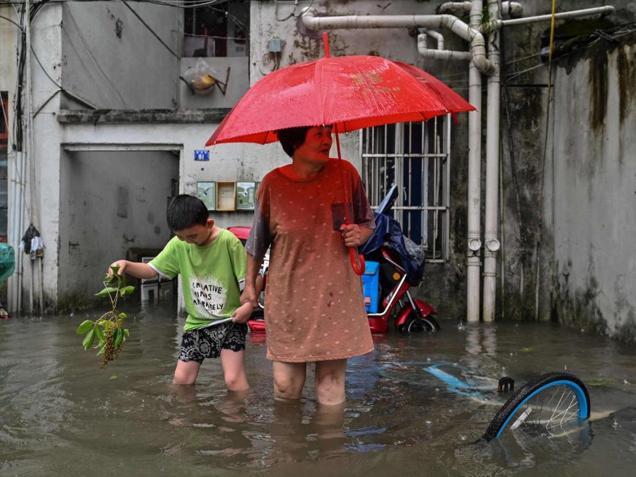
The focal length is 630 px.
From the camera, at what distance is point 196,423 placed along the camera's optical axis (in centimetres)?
349

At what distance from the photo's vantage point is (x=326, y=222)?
3.27m

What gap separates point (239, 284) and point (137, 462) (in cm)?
144

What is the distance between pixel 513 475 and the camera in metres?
2.64

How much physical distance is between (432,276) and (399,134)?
2063mm

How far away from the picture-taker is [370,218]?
3.43 m

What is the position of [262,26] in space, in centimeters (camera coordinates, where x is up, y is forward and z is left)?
(309, 919, 80)

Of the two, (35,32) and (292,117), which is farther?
(35,32)

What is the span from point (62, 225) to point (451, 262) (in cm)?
583

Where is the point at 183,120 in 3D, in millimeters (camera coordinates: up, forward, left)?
(1690, 9066, 1921)

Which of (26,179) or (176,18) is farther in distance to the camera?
(176,18)

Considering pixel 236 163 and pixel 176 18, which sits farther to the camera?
pixel 176 18

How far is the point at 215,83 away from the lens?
14274 mm

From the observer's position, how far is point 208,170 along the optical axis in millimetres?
9182

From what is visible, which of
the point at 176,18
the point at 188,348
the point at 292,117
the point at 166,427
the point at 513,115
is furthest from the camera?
the point at 176,18

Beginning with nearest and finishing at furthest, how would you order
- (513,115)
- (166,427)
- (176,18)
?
(166,427) < (513,115) < (176,18)

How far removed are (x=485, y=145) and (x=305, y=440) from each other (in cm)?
643

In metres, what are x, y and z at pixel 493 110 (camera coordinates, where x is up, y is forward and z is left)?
(1.72, 8.38, -2.35)

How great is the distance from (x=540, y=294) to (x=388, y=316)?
2539 millimetres

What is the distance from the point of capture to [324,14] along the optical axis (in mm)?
9079

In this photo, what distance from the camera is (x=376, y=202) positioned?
8.93 m

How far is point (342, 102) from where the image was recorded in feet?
9.36

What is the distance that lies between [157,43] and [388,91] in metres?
11.5
